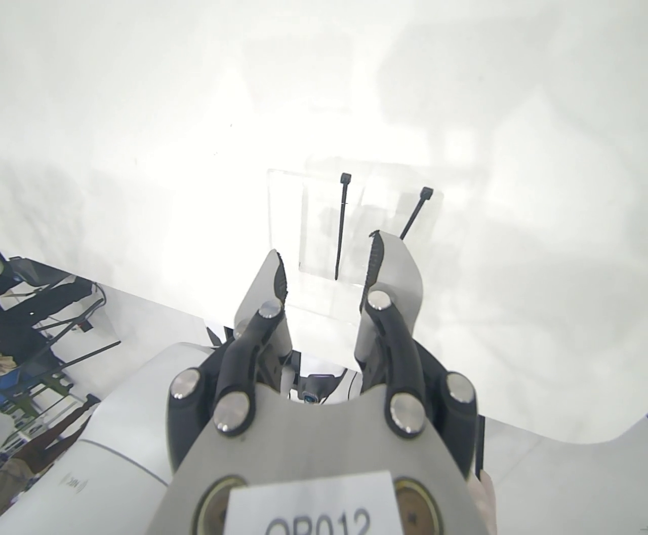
If you stretched a string from the point at 361,436 straight to the point at 112,280, how long would it be in inches? Answer: 16.9
If you stretched a string from the point at 415,473 straight to the point at 77,32, how long would it be in inches? Answer: 13.4
If you stretched a string from the point at 459,50 straight to the point at 504,201, how long would it be in inches? Answer: 3.2
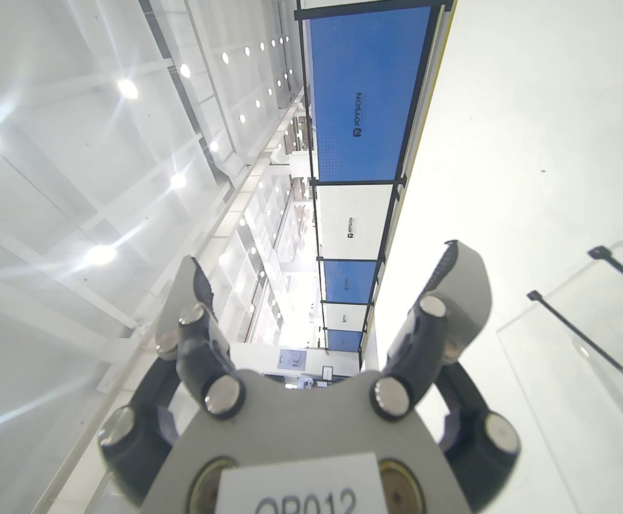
If you stretched a string from the point at 249,33 straight to the point at 112,15, how long would it be in inches? Answer: 113.0
If you stretched a string from the point at 574,290 straight to the point at 562,100, how long would it be in inches? Answer: 5.0
If you stretched a string from the point at 246,133 straight to the point at 296,157, how long would it be in inches? Answer: 45.4
